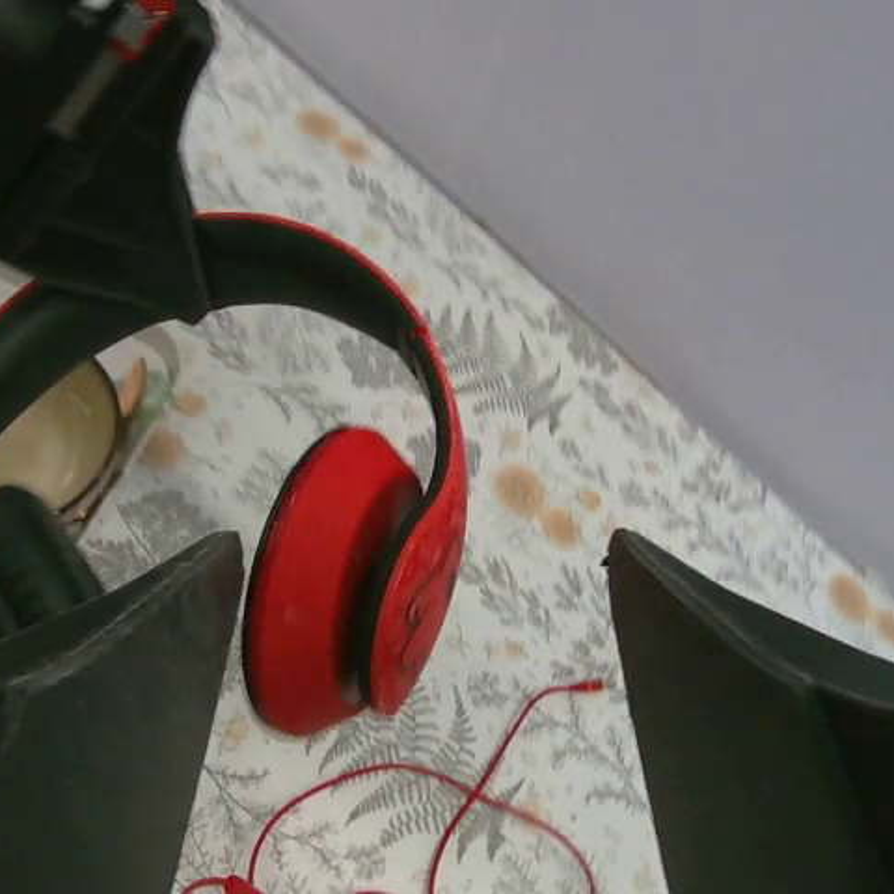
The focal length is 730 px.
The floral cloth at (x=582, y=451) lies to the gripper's right.
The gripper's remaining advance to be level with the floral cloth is 29cm.
